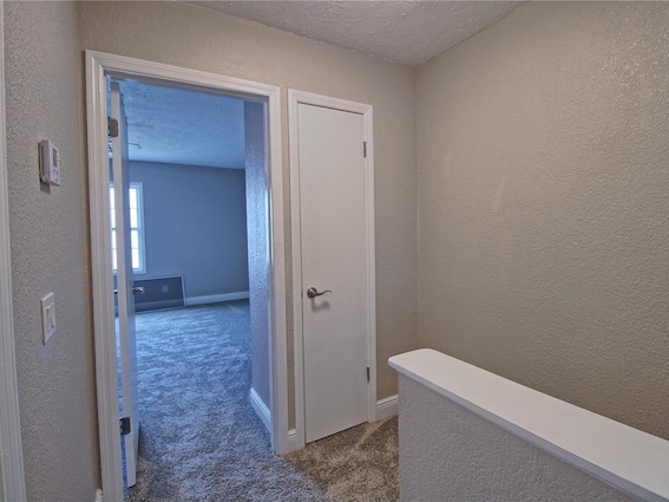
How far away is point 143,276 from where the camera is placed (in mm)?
5782

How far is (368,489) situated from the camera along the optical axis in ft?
5.55

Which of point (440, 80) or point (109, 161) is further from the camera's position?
point (440, 80)

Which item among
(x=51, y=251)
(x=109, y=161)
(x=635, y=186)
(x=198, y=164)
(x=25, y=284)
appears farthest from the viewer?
(x=198, y=164)

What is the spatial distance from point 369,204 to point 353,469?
1539 mm

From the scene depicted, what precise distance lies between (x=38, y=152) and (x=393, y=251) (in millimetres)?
1854

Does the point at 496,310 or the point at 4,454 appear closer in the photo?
the point at 4,454

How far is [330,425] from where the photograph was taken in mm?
2133

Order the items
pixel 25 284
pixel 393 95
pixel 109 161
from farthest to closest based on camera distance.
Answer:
pixel 393 95, pixel 109 161, pixel 25 284

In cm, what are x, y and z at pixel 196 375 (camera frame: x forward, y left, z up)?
(311, 125, -113)

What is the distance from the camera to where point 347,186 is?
212 centimetres

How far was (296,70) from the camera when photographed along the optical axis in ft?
6.37

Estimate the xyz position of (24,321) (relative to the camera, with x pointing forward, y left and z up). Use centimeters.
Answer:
(75, 67, -15)

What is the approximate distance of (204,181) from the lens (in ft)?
20.4

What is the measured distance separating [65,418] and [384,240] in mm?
1776

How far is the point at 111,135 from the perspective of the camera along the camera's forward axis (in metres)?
1.63

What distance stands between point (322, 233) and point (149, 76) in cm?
115

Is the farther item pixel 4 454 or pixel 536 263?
pixel 536 263

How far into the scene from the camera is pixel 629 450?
65 centimetres

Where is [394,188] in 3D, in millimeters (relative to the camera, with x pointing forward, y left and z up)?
(2293, -418, 430)

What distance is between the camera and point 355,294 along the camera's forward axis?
2174 millimetres

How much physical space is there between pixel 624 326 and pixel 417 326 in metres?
1.27

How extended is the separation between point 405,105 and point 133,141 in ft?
12.2
